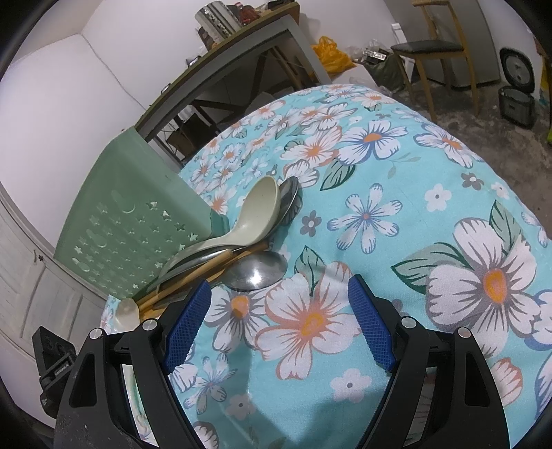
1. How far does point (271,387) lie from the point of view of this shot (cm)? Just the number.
8.9
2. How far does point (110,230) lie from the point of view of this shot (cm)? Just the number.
14.7
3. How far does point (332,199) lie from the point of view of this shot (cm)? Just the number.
14.8
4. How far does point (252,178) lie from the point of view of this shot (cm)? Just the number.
24.3
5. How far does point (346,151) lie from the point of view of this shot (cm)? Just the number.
17.1
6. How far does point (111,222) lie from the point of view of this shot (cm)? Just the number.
14.2
